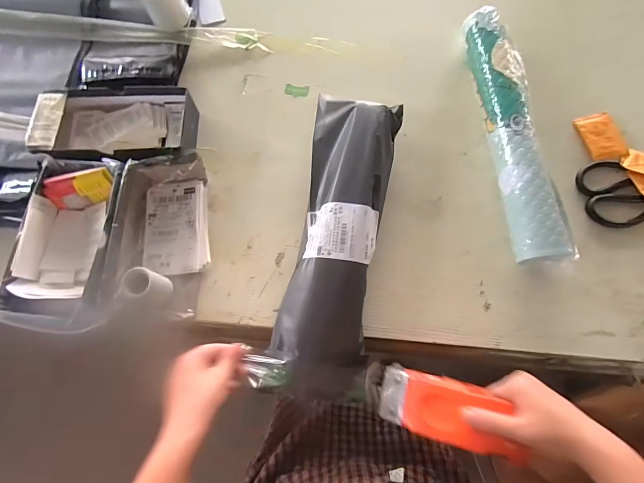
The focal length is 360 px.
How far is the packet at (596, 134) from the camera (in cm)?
54.8
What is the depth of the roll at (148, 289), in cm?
46.8
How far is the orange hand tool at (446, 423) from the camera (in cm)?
39.6
